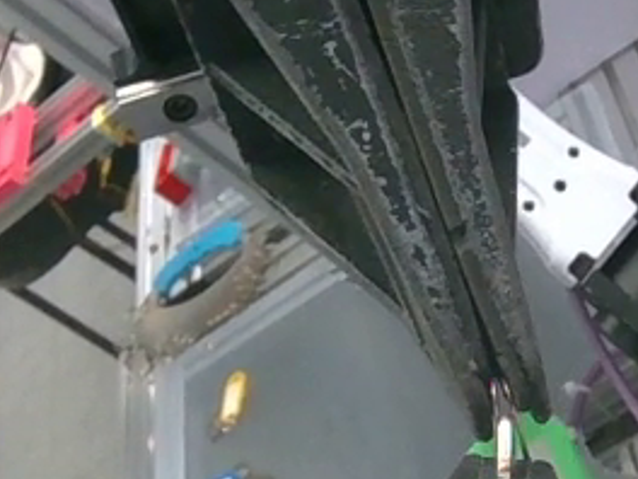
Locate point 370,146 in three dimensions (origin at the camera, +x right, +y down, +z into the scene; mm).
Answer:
(7, -12, 142)

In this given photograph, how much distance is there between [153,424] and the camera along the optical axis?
97.9 centimetres

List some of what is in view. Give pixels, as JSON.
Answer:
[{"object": "small silver metal keyring", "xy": [499, 407]}]

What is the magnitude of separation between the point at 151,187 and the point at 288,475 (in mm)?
494

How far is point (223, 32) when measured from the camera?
0.591 ft

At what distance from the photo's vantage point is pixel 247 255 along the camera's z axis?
1015 mm

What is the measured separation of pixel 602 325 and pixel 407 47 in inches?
15.57

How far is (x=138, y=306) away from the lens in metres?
1.103

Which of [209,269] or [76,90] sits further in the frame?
[76,90]

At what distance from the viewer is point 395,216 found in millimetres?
142

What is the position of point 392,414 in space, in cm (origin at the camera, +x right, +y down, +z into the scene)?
(5.4, 12.8, 76.8)

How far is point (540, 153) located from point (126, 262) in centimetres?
115.7

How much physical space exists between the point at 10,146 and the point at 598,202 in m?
1.040

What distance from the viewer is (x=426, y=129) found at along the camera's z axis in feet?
0.464

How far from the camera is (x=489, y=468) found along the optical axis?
0.435 feet

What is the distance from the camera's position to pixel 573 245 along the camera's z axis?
511mm

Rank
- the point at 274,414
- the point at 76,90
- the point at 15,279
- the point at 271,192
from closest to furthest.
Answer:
the point at 271,192, the point at 274,414, the point at 76,90, the point at 15,279

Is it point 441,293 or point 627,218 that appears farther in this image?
point 627,218
